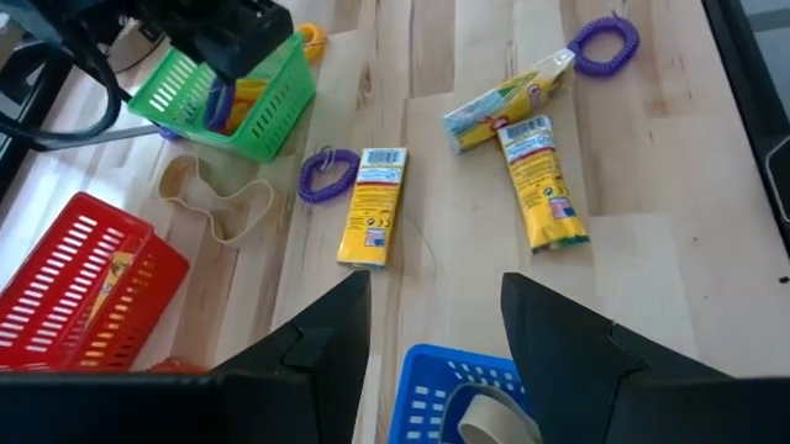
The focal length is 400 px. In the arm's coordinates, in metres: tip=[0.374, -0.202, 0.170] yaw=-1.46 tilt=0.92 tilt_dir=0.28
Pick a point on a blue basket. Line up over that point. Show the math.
Blue basket: pixel (440, 368)
Where the gripper would land: (464, 370)
Gap right in the picture ≈ -0.013 m
Gap up in the picture ≈ 0.003 m
Picture right, in the arm's axes = (cos(yaw), sin(yaw)) = (cos(-1.46), sin(-1.46)) = (0.111, -0.994)
Picture up, in the arm's axes = (-sin(yaw), cos(yaw)) = (0.994, 0.111)
Move = gap right × picture right + gap up × picture up = -0.013 × (0.111, -0.994) + 0.003 × (0.994, 0.111) = (0.002, 0.013) m
Target = tip + move = (0.374, -0.202) + (0.002, 0.013) = (0.376, -0.189) m
Length of the move = √(0.002² + 0.013²) = 0.013 m
Lined up before moving (within 0.02 m)? 0.013 < 0.02, so yes
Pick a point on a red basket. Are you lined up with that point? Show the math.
Red basket: pixel (56, 339)
Where the gripper would land: (464, 370)
Gap right in the picture ≈ -0.353 m
Gap up in the picture ≈ 0.052 m
Picture right, in the arm's axes = (cos(yaw), sin(yaw)) = (cos(-1.46), sin(-1.46)) = (0.111, -0.994)
Picture up, in the arm's axes = (-sin(yaw), cos(yaw)) = (0.994, 0.111)
Move = gap right × picture right + gap up × picture up = -0.353 × (0.111, -0.994) + 0.052 × (0.994, 0.111) = (0.013, 0.357) m
Target = tip + move = (0.374, -0.202) + (0.013, 0.357) = (0.387, 0.155) m
Length of the move = √(0.013² + 0.357²) = 0.357 m
Lined up (within 0.02 m)? 0.357 ≥ 0.02, so no
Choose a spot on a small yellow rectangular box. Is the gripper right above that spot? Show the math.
Small yellow rectangular box: pixel (363, 252)
Where the gripper would land: (464, 370)
Gap right in the picture ≈ -0.064 m
Gap up in the picture ≈ 0.087 m
Picture right, in the arm's axes = (cos(yaw), sin(yaw)) = (cos(-1.46), sin(-1.46)) = (0.111, -0.994)
Picture up, in the arm's axes = (-sin(yaw), cos(yaw)) = (0.994, 0.111)
Move = gap right × picture right + gap up × picture up = -0.064 × (0.111, -0.994) + 0.087 × (0.994, 0.111) = (0.079, 0.073) m
Target = tip + move = (0.374, -0.202) + (0.079, 0.073) = (0.453, -0.129) m
Length of the move = √(0.079² + 0.073²) = 0.108 m
Lined up (within 0.02 m)? 0.108 ≥ 0.02, so no
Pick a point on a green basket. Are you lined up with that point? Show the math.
Green basket: pixel (168, 100)
Where the gripper would land: (464, 370)
Gap right in the picture ≈ -0.268 m
Gap up in the picture ≈ 0.268 m
Picture right, in the arm's axes = (cos(yaw), sin(yaw)) = (cos(-1.46), sin(-1.46)) = (0.111, -0.994)
Picture up, in the arm's axes = (-sin(yaw), cos(yaw)) = (0.994, 0.111)
Move = gap right × picture right + gap up × picture up = -0.268 × (0.111, -0.994) + 0.268 × (0.994, 0.111) = (0.237, 0.296) m
Target = tip + move = (0.374, -0.202) + (0.237, 0.296) = (0.611, 0.094) m
Length of the move = √(0.237² + 0.296²) = 0.379 m
Lined up (within 0.02 m)? 0.379 ≥ 0.02, so no
